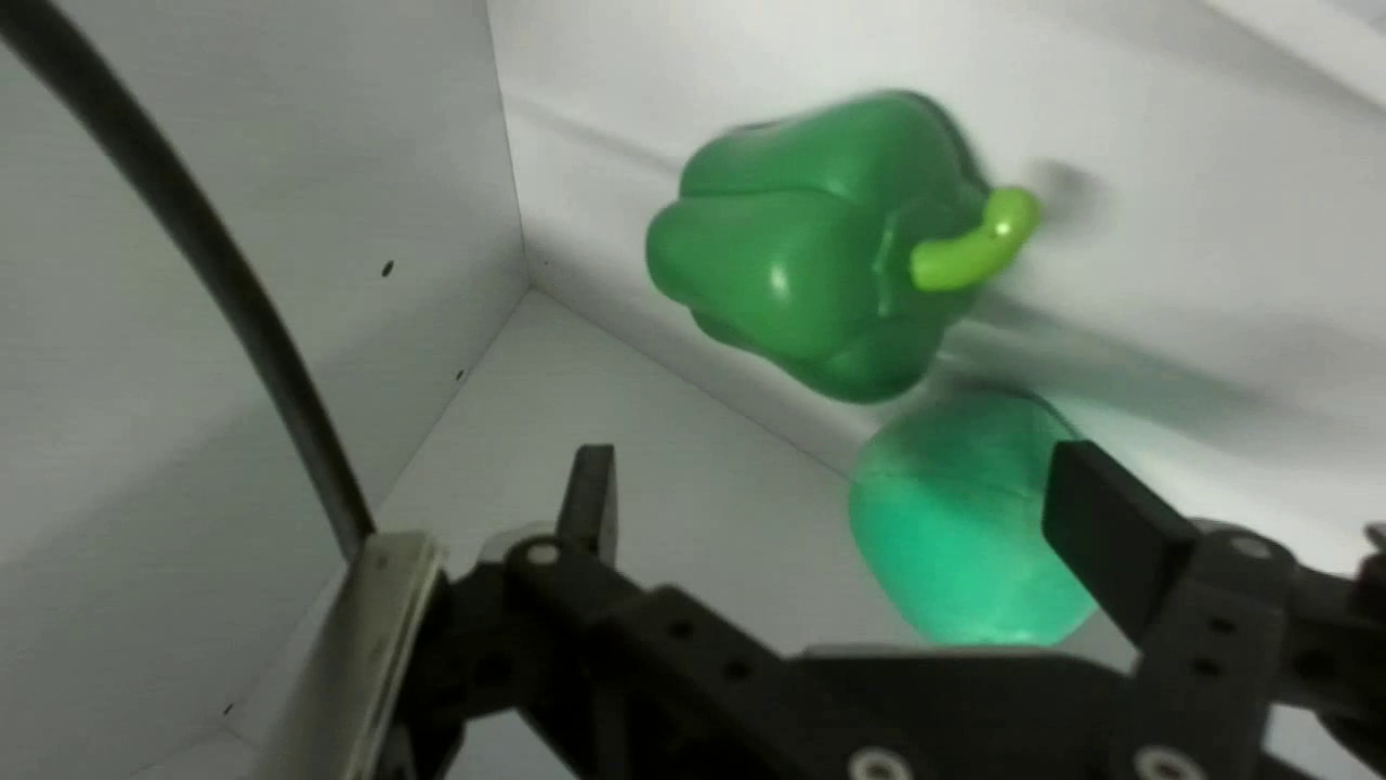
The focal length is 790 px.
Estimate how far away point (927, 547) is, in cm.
17.6
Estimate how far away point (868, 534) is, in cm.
19.3
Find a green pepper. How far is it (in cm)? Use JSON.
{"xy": [829, 239], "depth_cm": 12.0}
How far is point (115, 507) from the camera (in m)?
0.154
